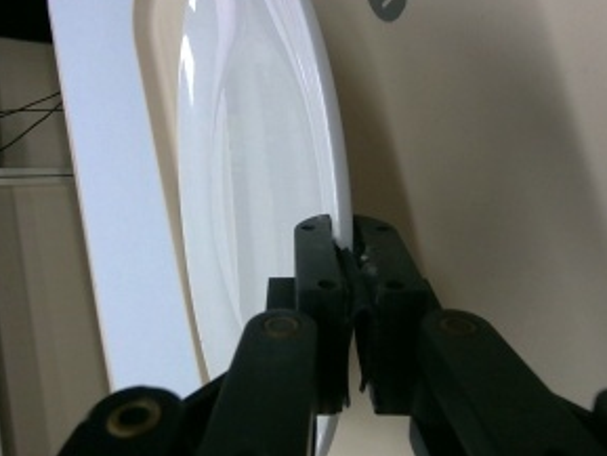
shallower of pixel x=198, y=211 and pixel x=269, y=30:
pixel x=269, y=30
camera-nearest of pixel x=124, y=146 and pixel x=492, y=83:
pixel x=492, y=83
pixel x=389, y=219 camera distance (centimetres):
16.7
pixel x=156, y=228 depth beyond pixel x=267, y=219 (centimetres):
13.5
